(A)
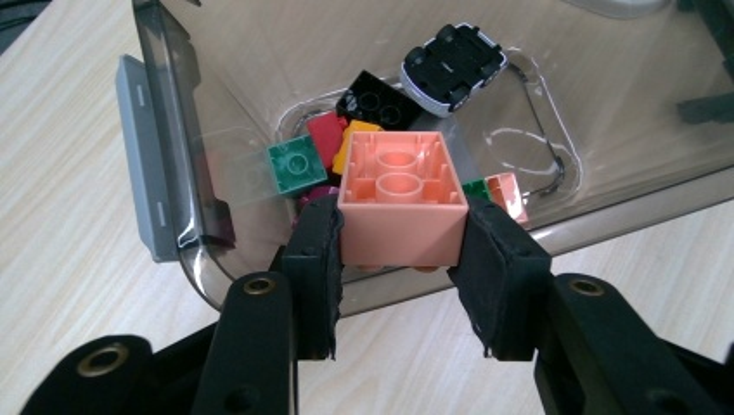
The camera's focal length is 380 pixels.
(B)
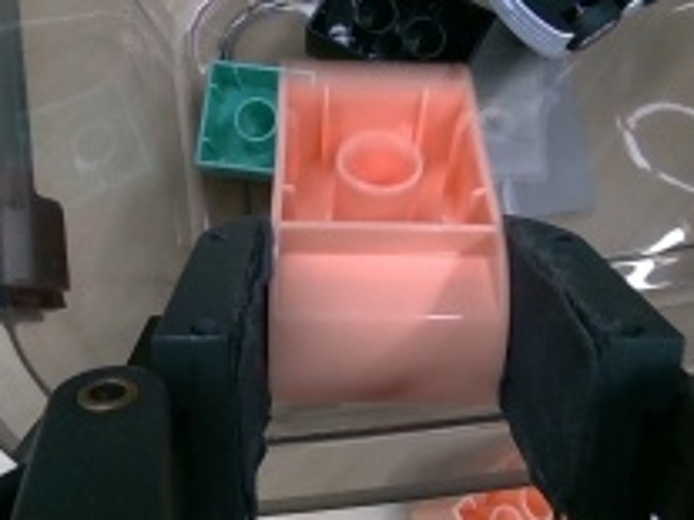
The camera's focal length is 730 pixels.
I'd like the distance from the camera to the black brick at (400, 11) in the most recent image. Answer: 0.216 m
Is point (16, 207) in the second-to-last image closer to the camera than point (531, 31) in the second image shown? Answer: no
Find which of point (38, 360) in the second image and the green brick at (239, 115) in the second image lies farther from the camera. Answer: the green brick at (239, 115) in the second image
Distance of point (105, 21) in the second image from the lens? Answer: 0.173 m
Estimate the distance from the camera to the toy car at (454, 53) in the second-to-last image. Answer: 0.227 m
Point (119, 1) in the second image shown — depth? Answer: 0.186 m
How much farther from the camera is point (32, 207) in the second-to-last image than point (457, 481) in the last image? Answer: 0.158 m
